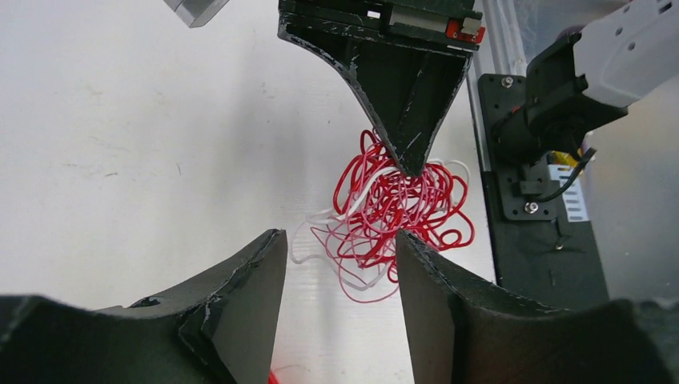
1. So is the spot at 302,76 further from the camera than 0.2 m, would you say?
Yes
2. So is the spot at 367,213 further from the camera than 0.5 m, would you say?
No
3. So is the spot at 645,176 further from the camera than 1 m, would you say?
No
